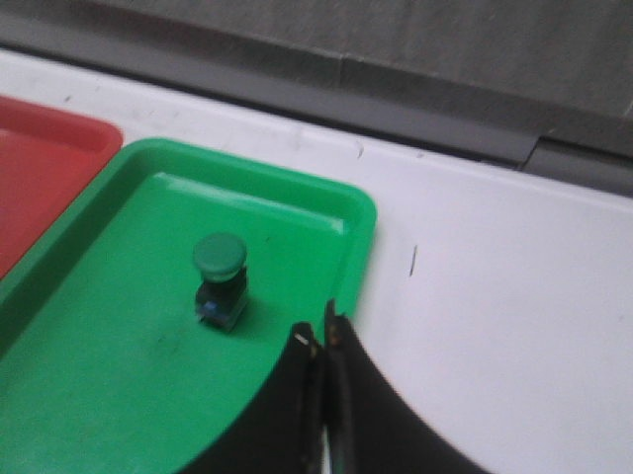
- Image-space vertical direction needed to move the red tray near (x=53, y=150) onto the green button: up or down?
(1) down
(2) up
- 1
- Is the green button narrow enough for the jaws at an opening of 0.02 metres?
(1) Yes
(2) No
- 2
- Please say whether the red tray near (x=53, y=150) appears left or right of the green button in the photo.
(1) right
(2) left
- 2
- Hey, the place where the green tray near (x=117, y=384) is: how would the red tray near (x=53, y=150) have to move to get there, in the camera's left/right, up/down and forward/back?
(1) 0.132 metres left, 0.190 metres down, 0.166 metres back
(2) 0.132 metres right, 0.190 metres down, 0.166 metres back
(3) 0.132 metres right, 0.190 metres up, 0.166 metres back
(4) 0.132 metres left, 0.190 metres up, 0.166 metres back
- 2
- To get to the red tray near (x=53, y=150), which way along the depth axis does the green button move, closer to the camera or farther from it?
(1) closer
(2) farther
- 2
